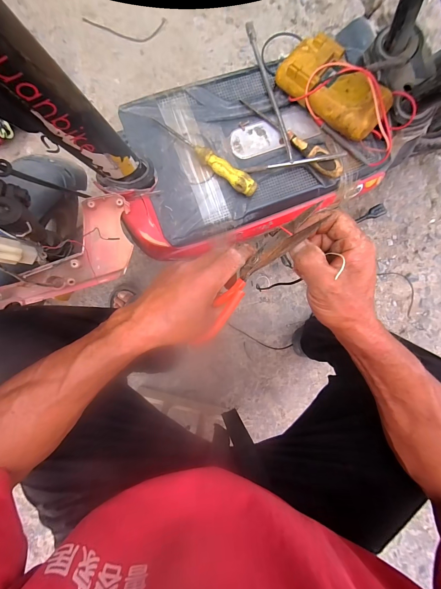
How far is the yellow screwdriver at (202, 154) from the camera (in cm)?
43.7
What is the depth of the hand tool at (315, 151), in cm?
46.0
